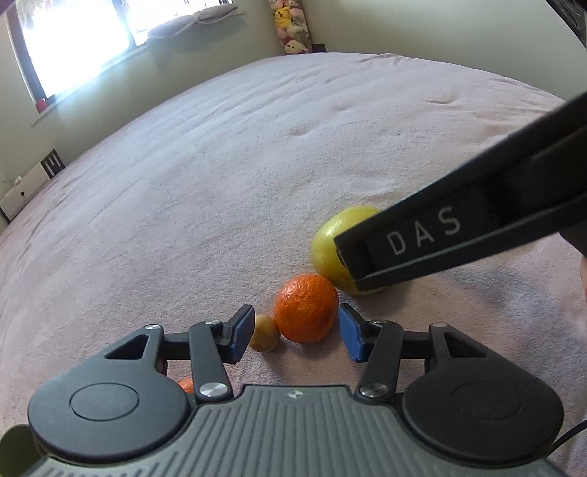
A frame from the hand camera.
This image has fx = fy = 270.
Q1. Tell me the distance from the viewpoint to the spot at pixel (218, 360). Measure in inches. Tell me briefly.
A1. About 3.0 inches.

Q2. Tell me the distance between the spot at pixel (264, 311) and the spot at pixel (233, 294). Measure in inches. Tell me briefly.
A2. Somewhere around 1.4 inches.

Q3. Who's farther from the camera here, the spot at pixel (264, 311) or the spot at pixel (329, 176)? Tell me briefly.
A3. The spot at pixel (329, 176) sits farther back.

Q4. Tell me if the spot at pixel (479, 129) is nearer to the camera than 20 inches. Answer yes or no.
A4. Yes

Q5. From where the camera stands, is the spot at pixel (236, 30) or the spot at pixel (405, 101) closer? Tell me briefly.
A5. That's the spot at pixel (405, 101).

Q6. how far away is the spot at pixel (233, 294) from the camera in this shot
Measure in inches. Tell me briefly.
A6. It's 8.9 inches away.

